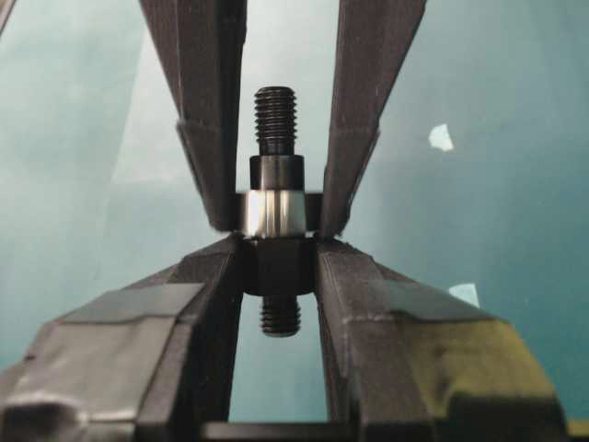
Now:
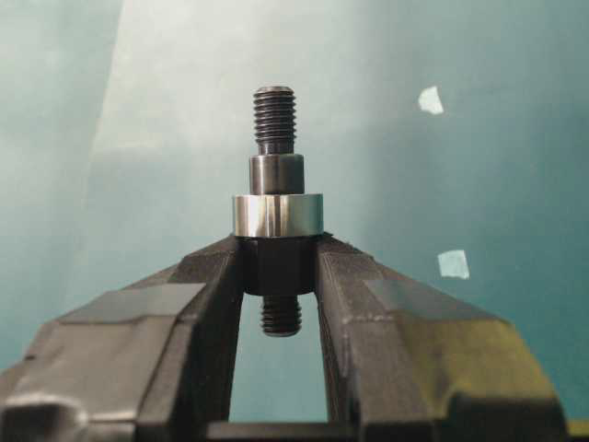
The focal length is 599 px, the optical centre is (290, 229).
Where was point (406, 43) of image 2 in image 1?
[416, 83]
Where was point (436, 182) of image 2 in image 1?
[446, 217]
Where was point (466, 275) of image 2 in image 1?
[476, 305]
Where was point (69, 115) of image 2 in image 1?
[88, 148]
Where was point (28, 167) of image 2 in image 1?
[46, 197]
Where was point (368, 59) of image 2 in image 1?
hidden
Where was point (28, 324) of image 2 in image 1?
hidden
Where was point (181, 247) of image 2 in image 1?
hidden
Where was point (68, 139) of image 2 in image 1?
[86, 171]
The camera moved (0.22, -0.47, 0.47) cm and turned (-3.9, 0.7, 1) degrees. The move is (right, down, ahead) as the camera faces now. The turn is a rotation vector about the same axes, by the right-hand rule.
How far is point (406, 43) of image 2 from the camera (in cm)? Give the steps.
Match in image 1: (416, 83)
Lens distortion: small
Without the rotation = (416, 83) rotated by (3.9, -0.7, -1) degrees = (408, 37)
Disparity in y = 37 − 43 = -6 px, too small to triangulate
Depth by eye ≈ 31.3 cm
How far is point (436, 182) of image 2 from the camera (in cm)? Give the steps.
Match in image 1: (446, 217)
Lens distortion: small
Without the rotation = (446, 217) rotated by (3.9, -0.7, -1) degrees = (438, 174)
Disparity in y = 174 − 182 = -8 px, too small to triangulate
Depth by eye ≈ 27.4 cm
